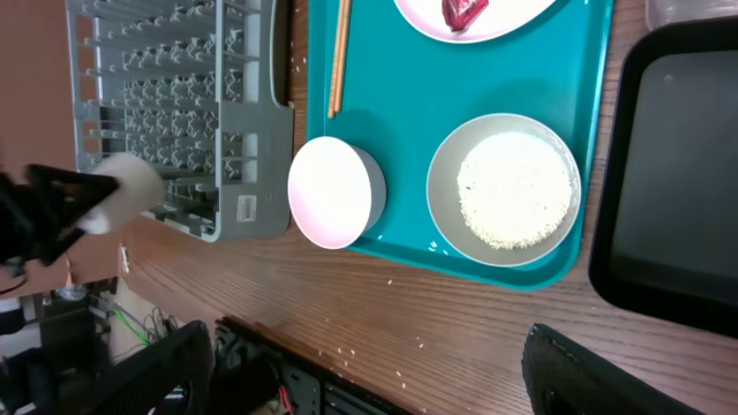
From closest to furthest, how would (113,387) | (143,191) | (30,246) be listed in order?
(113,387) → (30,246) → (143,191)

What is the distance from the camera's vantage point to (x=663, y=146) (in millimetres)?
261

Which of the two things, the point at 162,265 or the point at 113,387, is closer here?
the point at 113,387

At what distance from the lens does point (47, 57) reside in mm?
711

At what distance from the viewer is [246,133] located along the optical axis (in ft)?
1.444

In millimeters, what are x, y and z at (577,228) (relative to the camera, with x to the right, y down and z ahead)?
(167, 18, 294)

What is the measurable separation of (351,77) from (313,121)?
0.070 meters

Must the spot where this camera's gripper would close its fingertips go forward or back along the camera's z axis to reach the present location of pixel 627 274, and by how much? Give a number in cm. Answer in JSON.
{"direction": "forward", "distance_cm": 18.5}

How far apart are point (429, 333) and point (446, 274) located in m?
0.070

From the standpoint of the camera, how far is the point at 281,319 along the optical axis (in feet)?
1.774

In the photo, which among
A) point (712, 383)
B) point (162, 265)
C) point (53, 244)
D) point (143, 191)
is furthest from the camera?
point (162, 265)

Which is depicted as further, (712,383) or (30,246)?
(30,246)

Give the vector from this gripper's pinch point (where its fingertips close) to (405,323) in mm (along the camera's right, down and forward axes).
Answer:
(44, 94, 317)

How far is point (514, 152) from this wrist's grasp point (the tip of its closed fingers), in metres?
0.264

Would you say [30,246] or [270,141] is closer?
[30,246]

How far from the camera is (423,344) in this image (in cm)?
40.0

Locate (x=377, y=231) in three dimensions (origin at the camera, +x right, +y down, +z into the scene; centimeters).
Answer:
(1.3, 2.8, 42.1)

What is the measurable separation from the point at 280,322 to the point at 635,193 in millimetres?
457

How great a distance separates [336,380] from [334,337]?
54 millimetres

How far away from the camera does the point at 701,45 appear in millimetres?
240

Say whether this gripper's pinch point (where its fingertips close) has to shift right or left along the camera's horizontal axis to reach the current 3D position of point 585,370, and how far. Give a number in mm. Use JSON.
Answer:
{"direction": "right", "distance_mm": 41}

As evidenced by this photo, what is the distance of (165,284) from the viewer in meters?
0.758

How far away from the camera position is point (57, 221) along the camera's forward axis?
1.115ft

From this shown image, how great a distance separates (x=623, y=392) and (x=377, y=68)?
0.386 metres

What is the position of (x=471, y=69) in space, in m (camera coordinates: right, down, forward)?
(0.096, -0.125, 0.341)

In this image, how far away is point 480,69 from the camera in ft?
1.102

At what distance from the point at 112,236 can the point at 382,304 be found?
2.374ft
